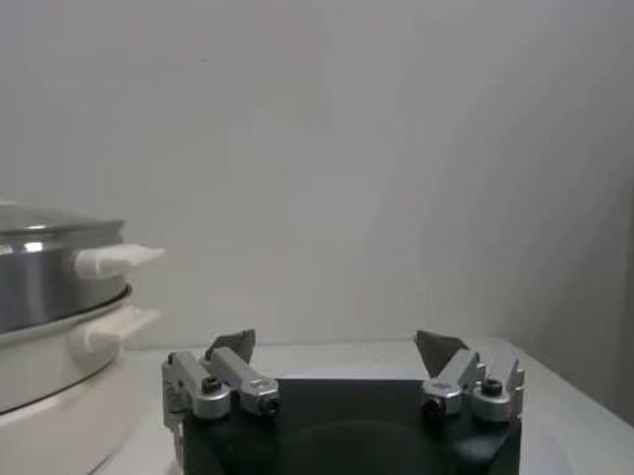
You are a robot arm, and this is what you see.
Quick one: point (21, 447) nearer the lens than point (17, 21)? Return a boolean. true
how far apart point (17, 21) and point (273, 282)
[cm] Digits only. 56.9
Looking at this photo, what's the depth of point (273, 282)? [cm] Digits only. 69.6
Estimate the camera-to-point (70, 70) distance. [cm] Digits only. 66.1
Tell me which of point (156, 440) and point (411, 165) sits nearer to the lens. point (156, 440)
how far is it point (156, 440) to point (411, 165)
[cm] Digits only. 51.7
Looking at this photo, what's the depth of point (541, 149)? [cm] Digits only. 68.4
